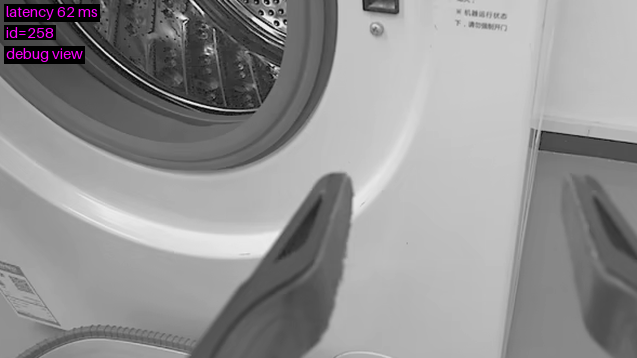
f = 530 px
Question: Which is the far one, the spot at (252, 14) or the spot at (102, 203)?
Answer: spot at (252, 14)

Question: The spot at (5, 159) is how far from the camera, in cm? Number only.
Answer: 56.9

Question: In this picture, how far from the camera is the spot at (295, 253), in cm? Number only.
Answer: 9.3

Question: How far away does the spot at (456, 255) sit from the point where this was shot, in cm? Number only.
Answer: 39.4

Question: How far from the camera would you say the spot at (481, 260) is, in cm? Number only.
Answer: 38.7

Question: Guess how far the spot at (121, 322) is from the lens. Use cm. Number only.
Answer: 67.5

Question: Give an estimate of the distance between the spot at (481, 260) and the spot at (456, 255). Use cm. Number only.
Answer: 1.9

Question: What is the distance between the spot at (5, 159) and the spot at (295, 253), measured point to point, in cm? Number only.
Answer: 55.5

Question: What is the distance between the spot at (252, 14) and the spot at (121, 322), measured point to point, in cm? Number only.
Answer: 47.0

